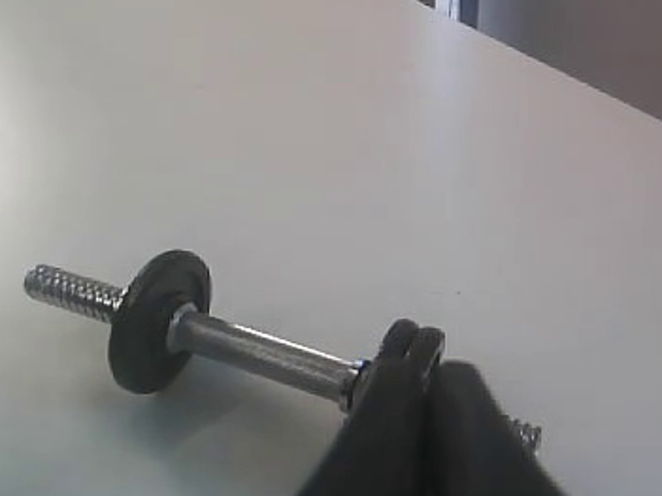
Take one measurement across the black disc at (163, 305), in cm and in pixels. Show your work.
Physical size ≈ 9.0 cm
Edges: (130, 389), (186, 250)
Size in the image = √((186 - 130)² + (389 - 250)²) = 150 px
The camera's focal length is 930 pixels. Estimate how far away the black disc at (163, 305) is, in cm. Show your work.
Distance from the camera = focal length × physical size / size in the image = 930 × 9.0 / 150 = 55.8 cm
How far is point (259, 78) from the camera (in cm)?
89.2
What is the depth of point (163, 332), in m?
0.577
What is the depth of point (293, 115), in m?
0.841
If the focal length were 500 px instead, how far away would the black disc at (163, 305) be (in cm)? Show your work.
Distance from the camera = focal length × physical size / size in the image = 500 × 9.0 / 150 = 30.0 cm
